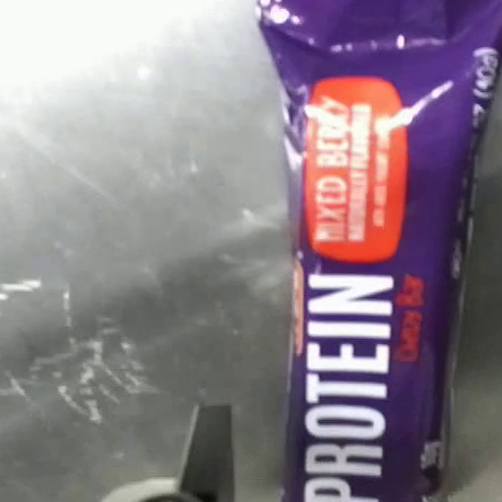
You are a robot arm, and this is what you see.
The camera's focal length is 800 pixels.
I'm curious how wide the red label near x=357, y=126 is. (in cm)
Best guess: 2.0 centimetres.
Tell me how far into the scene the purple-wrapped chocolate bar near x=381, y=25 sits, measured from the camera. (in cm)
15.1 centimetres or so.
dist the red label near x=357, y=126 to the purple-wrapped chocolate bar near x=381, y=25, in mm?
I'd say 19 millimetres.
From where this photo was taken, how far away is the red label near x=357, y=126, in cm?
The red label near x=357, y=126 sits about 15.5 centimetres away.
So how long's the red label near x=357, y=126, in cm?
Around 3.6 centimetres long.
